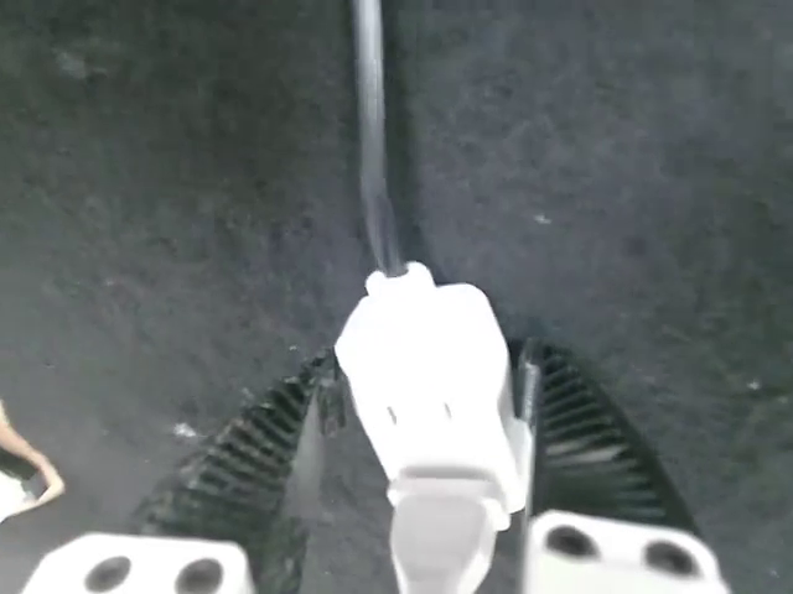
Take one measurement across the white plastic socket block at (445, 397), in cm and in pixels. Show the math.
True span ~ 3.2 cm
Endpoints: (364, 426), (509, 376)
Apparent span = sqrt((509 - 364)**2 + (426 - 376)**2) = 153 px
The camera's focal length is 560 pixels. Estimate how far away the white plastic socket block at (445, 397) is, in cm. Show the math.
Depth = focal length * true span / apparent span = 560 * 3.2 / 153 = 11.7 cm
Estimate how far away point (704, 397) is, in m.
0.113
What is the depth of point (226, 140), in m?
0.109
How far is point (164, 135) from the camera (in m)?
0.112
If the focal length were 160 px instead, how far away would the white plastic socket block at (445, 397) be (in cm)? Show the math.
Depth = focal length * true span / apparent span = 160 * 3.2 / 153 = 3.3 cm
